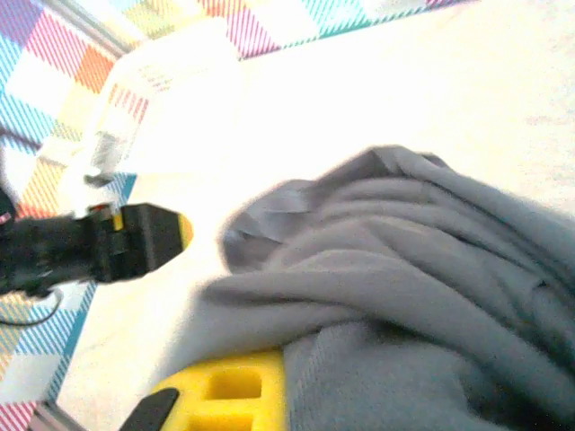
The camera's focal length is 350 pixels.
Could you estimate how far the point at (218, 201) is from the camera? 22.9 inches.
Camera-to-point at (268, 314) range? 2.9 inches.
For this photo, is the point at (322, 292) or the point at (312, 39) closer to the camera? The point at (322, 292).
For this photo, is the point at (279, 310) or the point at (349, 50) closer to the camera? The point at (279, 310).
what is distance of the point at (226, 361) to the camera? 2.9 inches.
